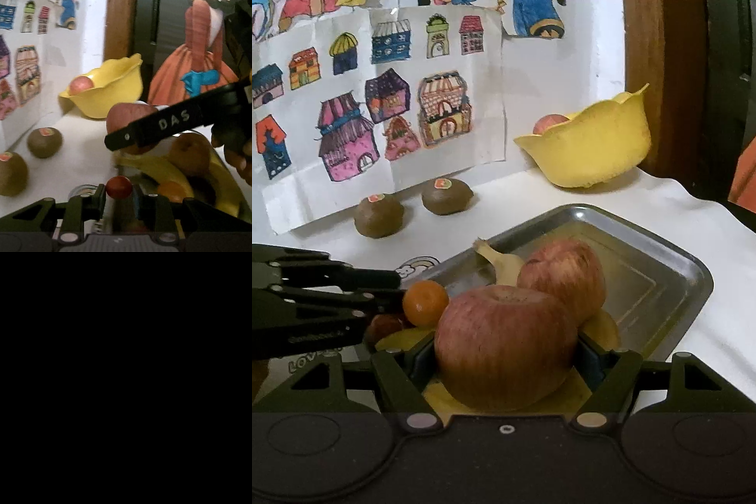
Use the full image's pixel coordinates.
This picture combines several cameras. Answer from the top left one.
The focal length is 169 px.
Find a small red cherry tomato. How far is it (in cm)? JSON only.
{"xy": [119, 187], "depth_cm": 12.6}
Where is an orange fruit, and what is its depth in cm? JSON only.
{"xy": [172, 190], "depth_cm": 15.3}
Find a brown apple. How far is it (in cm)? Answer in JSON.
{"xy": [191, 154], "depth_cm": 20.5}
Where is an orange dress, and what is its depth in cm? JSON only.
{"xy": [192, 65], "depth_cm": 72.2}
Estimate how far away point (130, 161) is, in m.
0.243
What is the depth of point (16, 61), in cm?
20.4
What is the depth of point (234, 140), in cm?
12.5
